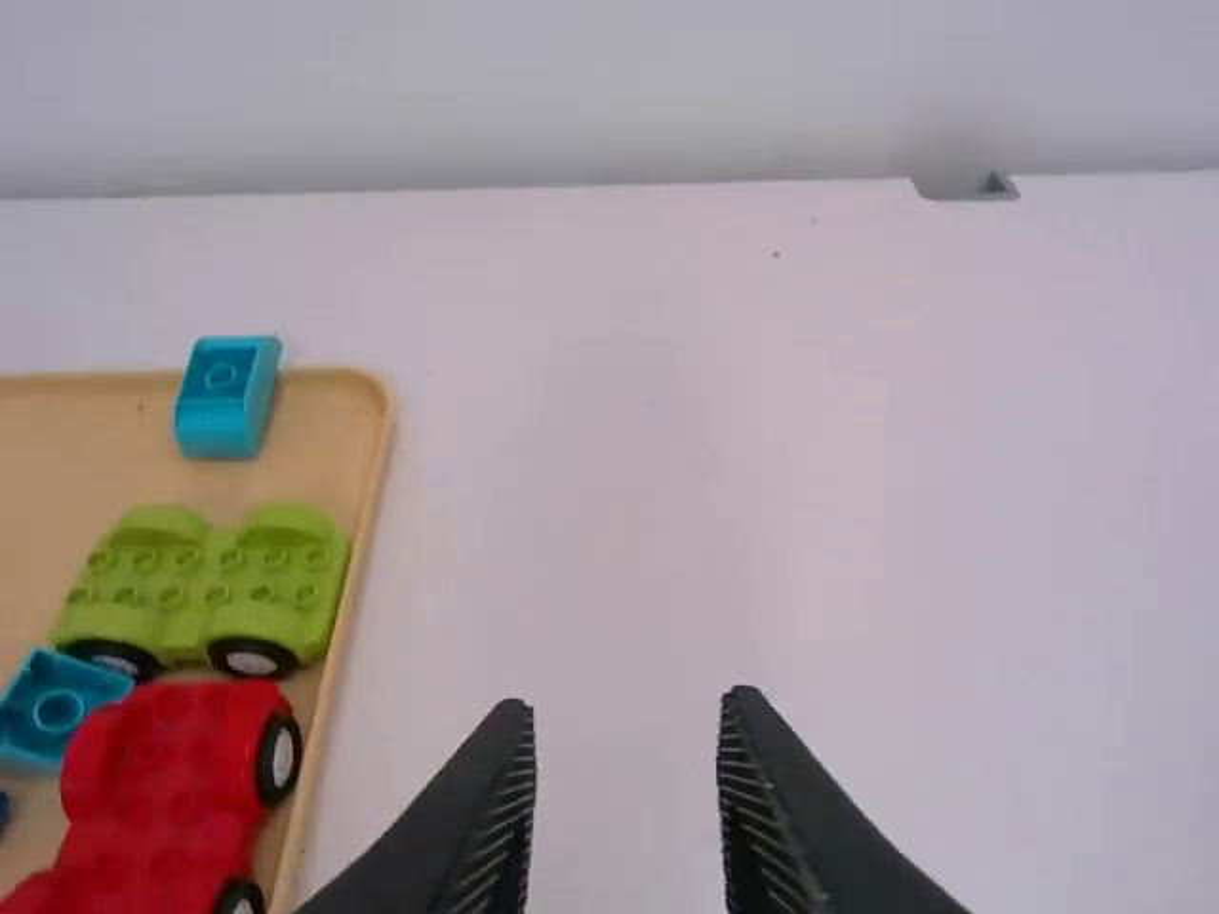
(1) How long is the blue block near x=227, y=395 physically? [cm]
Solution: 5.7
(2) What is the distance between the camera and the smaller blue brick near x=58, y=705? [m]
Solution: 0.236
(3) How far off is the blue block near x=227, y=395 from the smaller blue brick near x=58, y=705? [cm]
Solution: 14.0
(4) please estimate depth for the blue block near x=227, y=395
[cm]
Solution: 32.5
